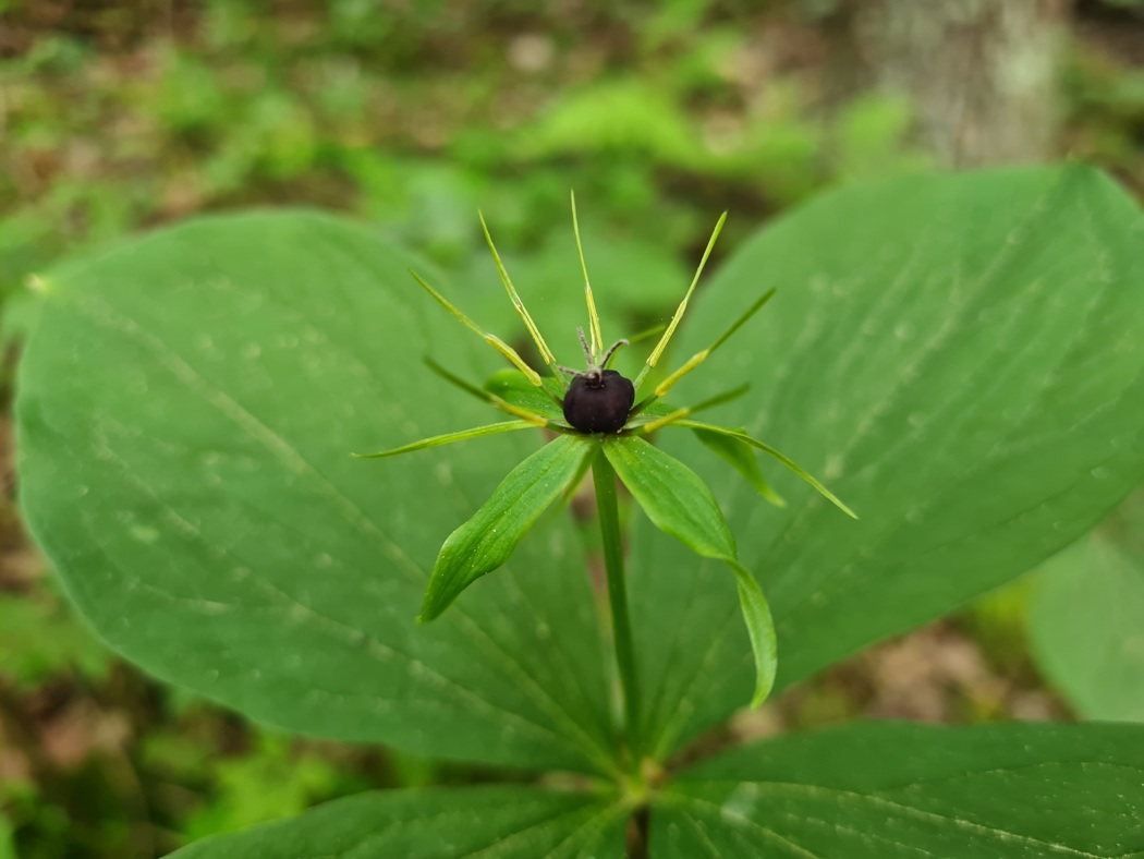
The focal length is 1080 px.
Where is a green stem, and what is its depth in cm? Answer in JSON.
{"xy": [619, 601], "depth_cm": 14.9}
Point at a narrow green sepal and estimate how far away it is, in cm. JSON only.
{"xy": [695, 532], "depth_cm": 12.7}
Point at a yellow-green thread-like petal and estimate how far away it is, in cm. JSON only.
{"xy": [683, 306], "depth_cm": 13.3}
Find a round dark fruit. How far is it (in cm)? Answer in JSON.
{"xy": [598, 402], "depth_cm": 12.7}
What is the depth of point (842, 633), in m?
0.182
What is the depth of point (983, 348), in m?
0.190
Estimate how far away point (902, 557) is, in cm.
18.3
